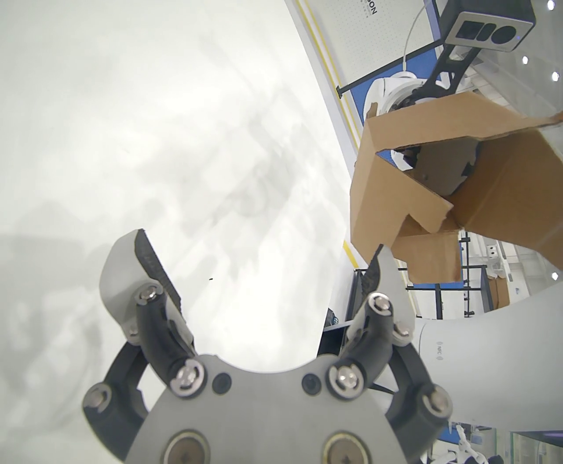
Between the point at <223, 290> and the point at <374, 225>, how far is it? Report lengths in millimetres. Around 176 millimetres.
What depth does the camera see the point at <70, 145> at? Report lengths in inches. Around 5.9 inches.
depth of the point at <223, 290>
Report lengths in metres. Around 0.249 metres.
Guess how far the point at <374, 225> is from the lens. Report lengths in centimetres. Around 17.0 centimetres.
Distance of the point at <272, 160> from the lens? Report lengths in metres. Around 0.363 metres.
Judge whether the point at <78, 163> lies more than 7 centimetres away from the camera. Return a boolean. True
